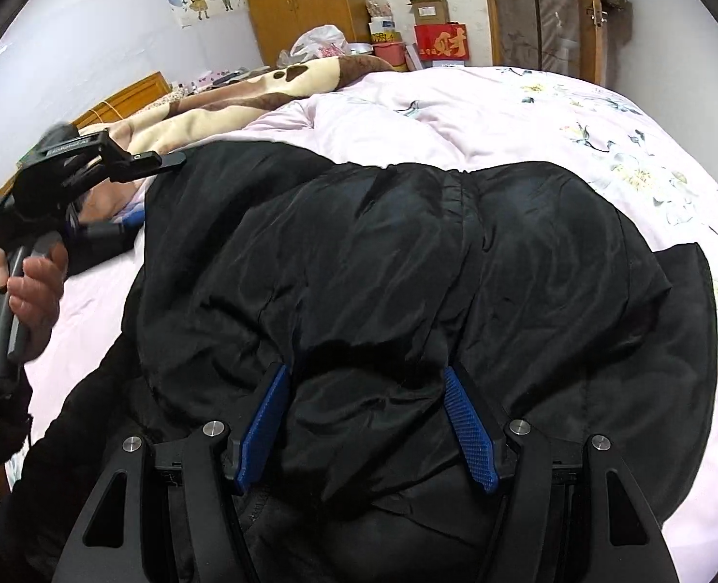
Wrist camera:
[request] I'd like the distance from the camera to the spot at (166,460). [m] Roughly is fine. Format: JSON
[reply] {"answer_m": 0.06}
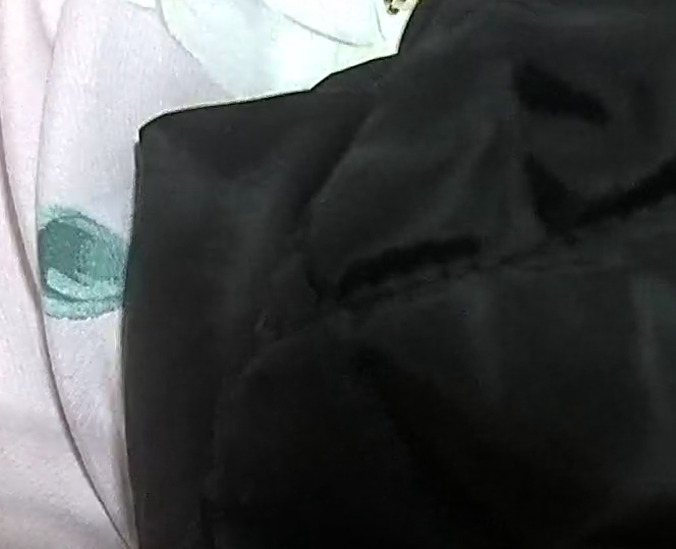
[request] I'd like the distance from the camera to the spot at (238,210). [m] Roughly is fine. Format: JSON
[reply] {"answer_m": 0.10}
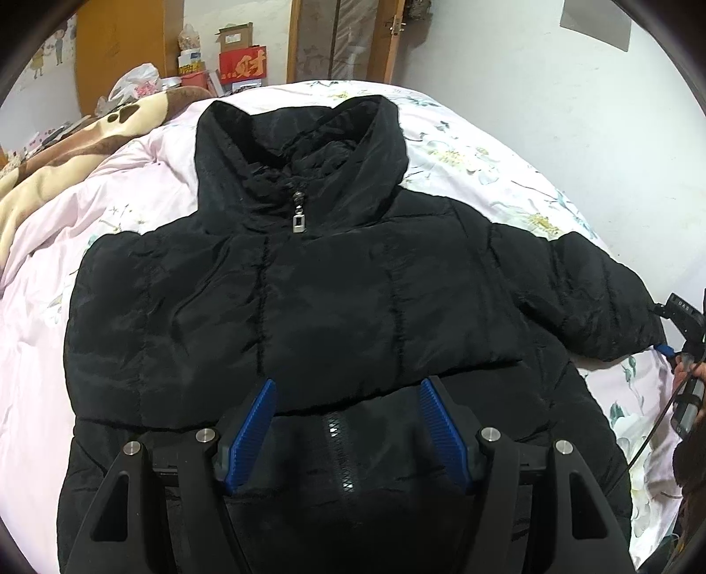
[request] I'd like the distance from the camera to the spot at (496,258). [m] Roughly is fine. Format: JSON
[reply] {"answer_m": 0.26}
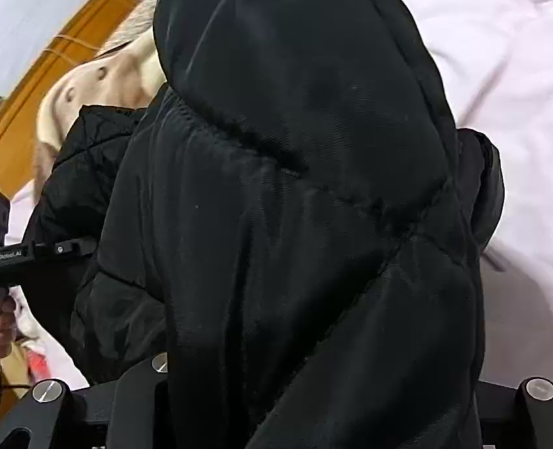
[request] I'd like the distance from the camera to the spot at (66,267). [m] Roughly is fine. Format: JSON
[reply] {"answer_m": 0.34}
